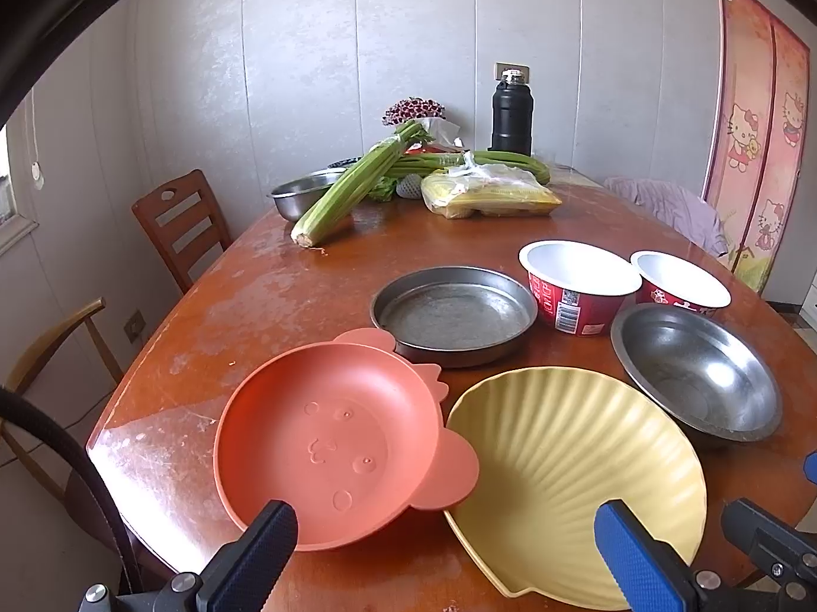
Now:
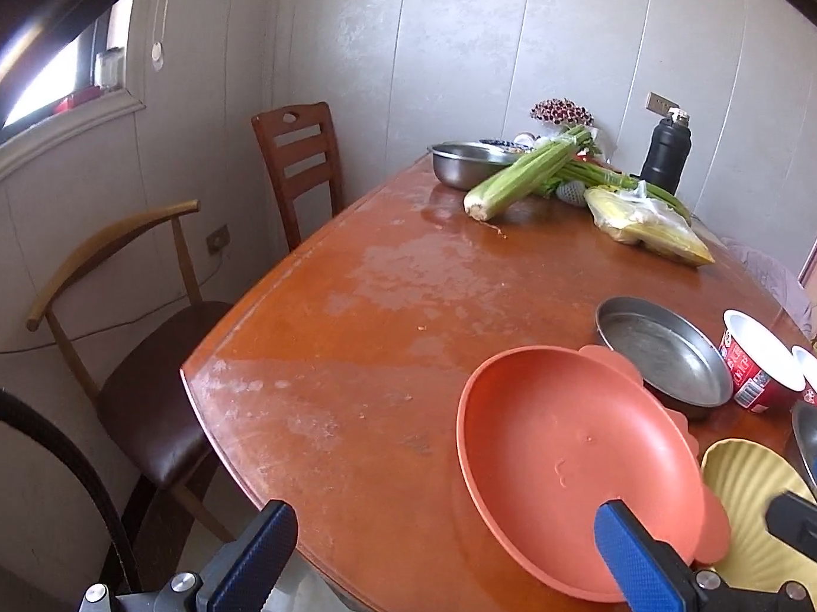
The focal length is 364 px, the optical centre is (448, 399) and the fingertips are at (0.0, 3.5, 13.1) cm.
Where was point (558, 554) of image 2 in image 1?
[307, 524]
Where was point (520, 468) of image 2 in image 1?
[278, 455]
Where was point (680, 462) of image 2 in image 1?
[420, 409]
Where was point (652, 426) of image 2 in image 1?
[399, 384]
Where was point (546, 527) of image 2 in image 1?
[297, 504]
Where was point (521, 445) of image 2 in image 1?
[283, 440]
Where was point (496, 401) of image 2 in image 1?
[260, 410]
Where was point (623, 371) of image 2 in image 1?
[373, 344]
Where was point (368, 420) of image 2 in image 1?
[186, 447]
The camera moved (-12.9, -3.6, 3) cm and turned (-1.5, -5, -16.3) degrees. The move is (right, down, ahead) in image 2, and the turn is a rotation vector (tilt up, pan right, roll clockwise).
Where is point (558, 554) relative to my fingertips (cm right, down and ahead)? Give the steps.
Match in image 1: (307, 524)
Lens distortion: too large to triangulate
Estimated depth: about 15.2 cm
Right of the camera: about 5.1 cm
Down from the camera: about 7.2 cm
From the fingertips = (right, down, depth) - fingertips = (5.1, 7.2, 15.2) - (0.0, 3.5, 13.1) = (5.1, 3.7, 2.1) cm
Between the fingers? no
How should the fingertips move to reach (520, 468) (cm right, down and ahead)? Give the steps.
Match in image 1: (278, 455)
Lens distortion: too large to triangulate
Estimated depth: about 18.6 cm
Right of the camera: about 3.8 cm
Down from the camera: about 3.7 cm
From the fingertips = (right, down, depth) - fingertips = (3.8, 3.7, 18.6) - (0.0, 3.5, 13.1) = (3.8, 0.2, 5.5) cm
Between the fingers? no
